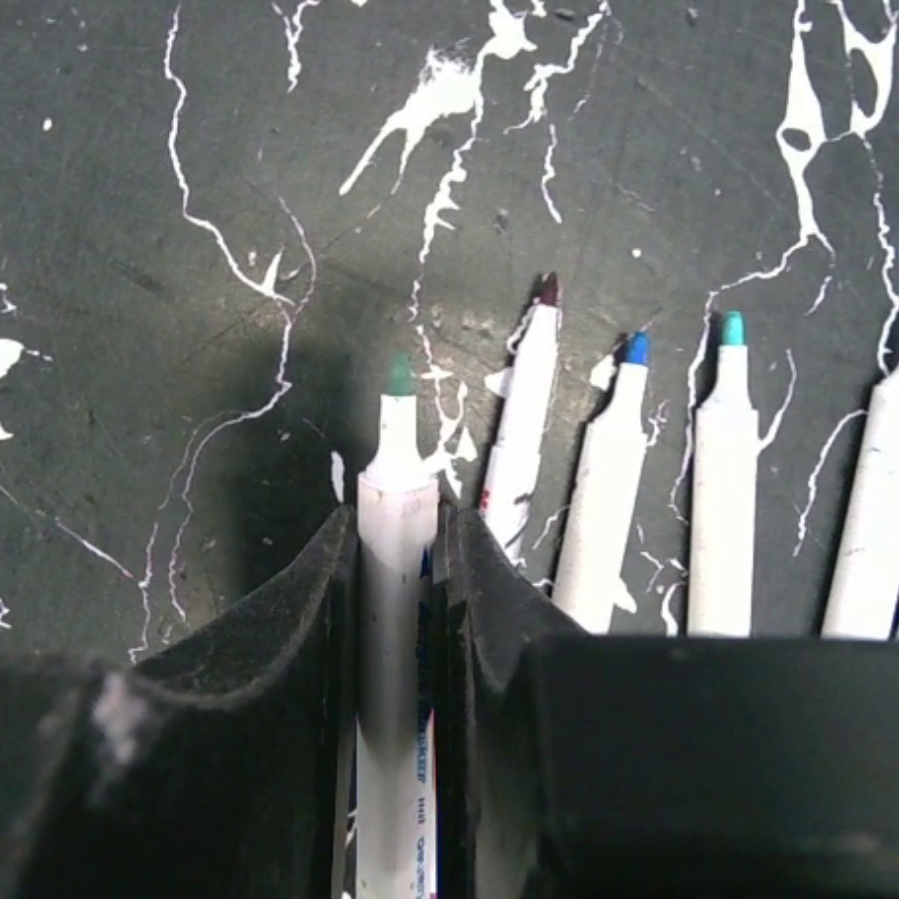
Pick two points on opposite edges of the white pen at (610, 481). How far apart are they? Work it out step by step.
Actual size ≈ 1.3 cm
Opposite edges: (575, 475), (637, 487)
Size in pixels = √((637 − 575)² + (487 − 475)²) = 63 px
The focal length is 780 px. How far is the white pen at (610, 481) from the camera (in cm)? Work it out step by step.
Depth = focal length × actual size ÷ size in pixels = 780 × 1.3 ÷ 63 = 16.1 cm
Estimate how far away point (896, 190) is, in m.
0.170
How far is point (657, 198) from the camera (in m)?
0.162
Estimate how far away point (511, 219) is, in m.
0.158
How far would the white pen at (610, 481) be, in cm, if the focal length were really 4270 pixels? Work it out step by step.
Depth = focal length × actual size ÷ size in pixels = 4270 × 1.3 ÷ 63 = 88.1 cm
